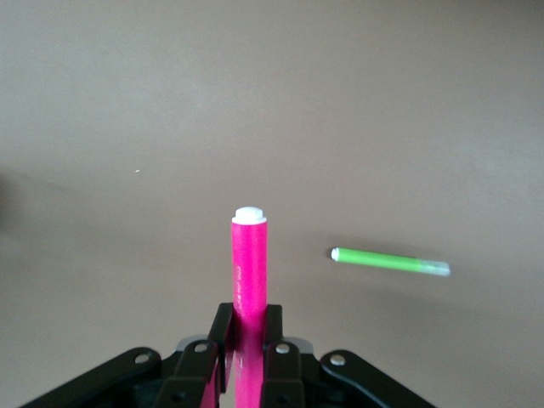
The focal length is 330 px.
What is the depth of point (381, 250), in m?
0.380
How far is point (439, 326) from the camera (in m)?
0.389
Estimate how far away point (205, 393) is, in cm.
9.1
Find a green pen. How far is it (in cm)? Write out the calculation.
Pixel: (346, 255)
Endpoints: (330, 253), (448, 269)
Span in the image = √((448 - 330)² + (269 - 253)²) = 119 px
True span ≈ 13.6 cm
Distance from the camera = focal length × true span / span in the image = 330 × 13.6 / 119 = 37.7 cm
